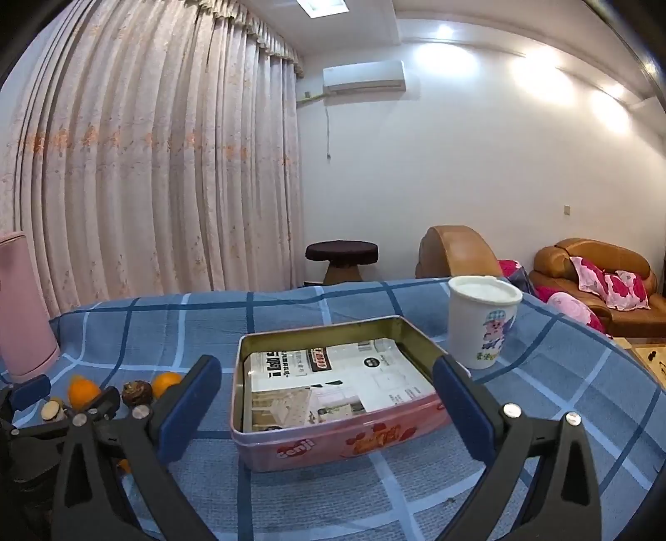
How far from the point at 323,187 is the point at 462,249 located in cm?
170.0

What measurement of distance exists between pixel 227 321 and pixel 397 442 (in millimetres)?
264

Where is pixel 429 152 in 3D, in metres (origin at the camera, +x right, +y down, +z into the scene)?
(0.973, -1.245, 2.010)

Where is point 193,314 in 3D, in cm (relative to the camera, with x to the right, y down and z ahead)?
(-19.0, 4.2, 33.2)

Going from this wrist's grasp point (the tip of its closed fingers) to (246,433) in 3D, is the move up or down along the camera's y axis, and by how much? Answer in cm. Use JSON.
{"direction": "down", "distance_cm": 6.1}

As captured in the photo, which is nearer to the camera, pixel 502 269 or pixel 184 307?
pixel 184 307

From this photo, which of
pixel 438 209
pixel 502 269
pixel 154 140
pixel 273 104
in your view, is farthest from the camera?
pixel 438 209

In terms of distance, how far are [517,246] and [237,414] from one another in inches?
105.43

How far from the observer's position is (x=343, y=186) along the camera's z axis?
7.876ft

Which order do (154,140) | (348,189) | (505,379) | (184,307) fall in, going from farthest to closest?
1. (348,189)
2. (154,140)
3. (184,307)
4. (505,379)

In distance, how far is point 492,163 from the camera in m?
1.817

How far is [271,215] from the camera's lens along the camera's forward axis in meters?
2.077

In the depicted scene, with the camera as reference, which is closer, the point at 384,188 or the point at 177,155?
the point at 177,155

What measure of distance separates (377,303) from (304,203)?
7.855 feet

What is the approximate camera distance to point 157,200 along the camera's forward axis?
1.037m

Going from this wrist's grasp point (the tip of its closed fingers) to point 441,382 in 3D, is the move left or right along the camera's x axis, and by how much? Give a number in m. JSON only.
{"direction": "right", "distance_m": 0.047}

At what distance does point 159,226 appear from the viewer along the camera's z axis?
1076 millimetres

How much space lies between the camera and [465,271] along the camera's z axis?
1054 millimetres

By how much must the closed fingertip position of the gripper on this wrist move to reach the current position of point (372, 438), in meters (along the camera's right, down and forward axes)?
(0.035, 0.080, 0.036)

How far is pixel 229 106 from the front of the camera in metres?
1.343

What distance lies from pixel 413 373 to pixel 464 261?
1.021 meters

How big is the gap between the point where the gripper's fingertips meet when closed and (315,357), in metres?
0.179

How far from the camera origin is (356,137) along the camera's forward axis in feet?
7.181

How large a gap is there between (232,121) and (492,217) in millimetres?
2344

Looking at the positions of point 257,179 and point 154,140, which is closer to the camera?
point 154,140

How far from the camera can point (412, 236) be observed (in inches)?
92.19

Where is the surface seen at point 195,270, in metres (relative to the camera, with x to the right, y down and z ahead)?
(-0.720, -0.083, 1.291)
